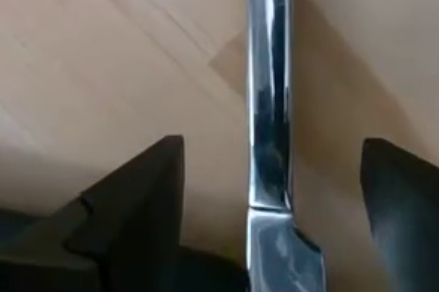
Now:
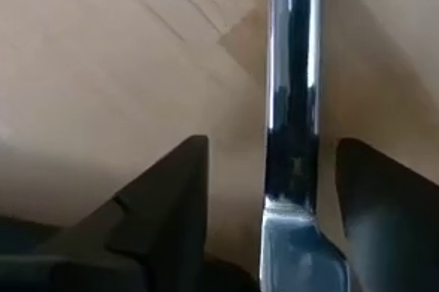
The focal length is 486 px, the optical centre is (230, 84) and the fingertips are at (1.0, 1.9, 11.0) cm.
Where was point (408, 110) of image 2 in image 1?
[380, 122]
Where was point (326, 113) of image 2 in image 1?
[306, 127]
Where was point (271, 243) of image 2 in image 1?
[255, 238]
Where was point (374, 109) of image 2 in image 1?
[348, 121]
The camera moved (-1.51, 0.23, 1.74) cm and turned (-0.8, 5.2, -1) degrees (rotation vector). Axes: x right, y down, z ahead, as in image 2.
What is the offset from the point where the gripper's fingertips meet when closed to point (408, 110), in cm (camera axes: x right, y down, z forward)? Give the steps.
Match in image 1: (380, 122)
Lens distortion: small
With the camera's turn undone = (380, 122) rotated by (0.8, -5.2, 1) degrees = (332, 117)
Shift in x = 332 - 408 = -76 px
Pixels from centre = 332 - 230 = 102 px
Depth = (focal length * move right - pixels from centre * move ahead) / shift = (486 * (-1.51) - 102 * 1.74) / (-76) = (-733.86 - 177.48) / (-76) = -911.34 / (-76) = 12.0 cm
Right of the camera = (x - centre x) * depth / focal length = (408 - 230) * 12.0 / 486 = 4.4 cm
Down from the camera = (y - centre y) * depth / focal length = (110 - 84) * 12.0 / 486 = 0.6 cm
From the fingertips = (right, down, depth) - fingertips = (4.4, 0.6, 12.0) - (1.0, 1.9, 11.0) = (3.4, -1.3, 1.0) cm
Between the fingers? maybe
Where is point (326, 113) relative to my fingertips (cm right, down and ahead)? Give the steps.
Match in image 1: (306, 127)
Lens distortion: small
With the camera's turn undone = (306, 127) rotated by (0.8, -5.2, 1) degrees = (261, 121)
Shift in x = 261 - 326 = -65 px
Pixels from centre = 261 - 230 = 31 px
Depth = (focal length * move right - pixels from centre * move ahead) / shift = (486 * (-1.51) - 31 * 1.74) / (-65) = (-733.86 - 53.94) / (-65) = -787.8 / (-65) = 12.1 cm
Right of the camera = (x - centre x) * depth / focal length = (326 - 230) * 12.1 / 486 = 2.4 cm
Down from the camera = (y - centre y) * depth / focal length = (113 - 84) * 12.1 / 486 = 0.7 cm
From the fingertips = (right, down, depth) - fingertips = (2.4, 0.7, 12.1) - (1.0, 1.9, 11.0) = (1.4, -1.2, 1.1) cm
Between the fingers? maybe
